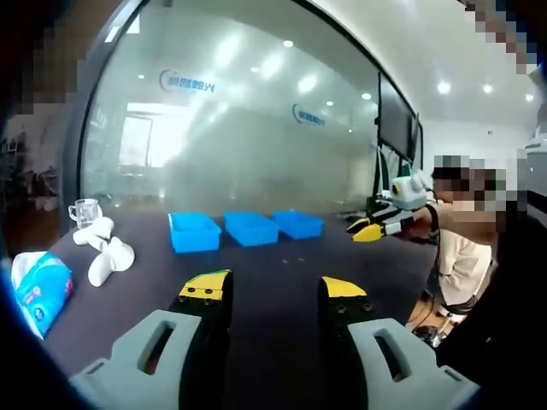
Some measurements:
Depth check: is the point at x=149, y=96 in front of the point at x=285, y=192 from the camera's point of view?
yep

What's the camera's distance to the point at x=338, y=172? Use cm. A rough figure will do. Spell it out.
one hundred twelve centimetres

The point at x=162, y=197 is how far from the camera? Use cm. A rough figure will do. Spell it out.
fifty-eight centimetres

The point at x=238, y=160 and the point at x=255, y=314: which one is nearer to the camera?
the point at x=255, y=314

Please tell me the depth of the point at x=162, y=231 as seen from the camera. Use cm. A rough figure will do. Spell it out.
forty-six centimetres

Estimate, in the real 3D scene, the distance from the point at x=338, y=172 to the point at x=149, y=96. Use cm. A rough figure will do. Spell it out.
one hundred eleven centimetres

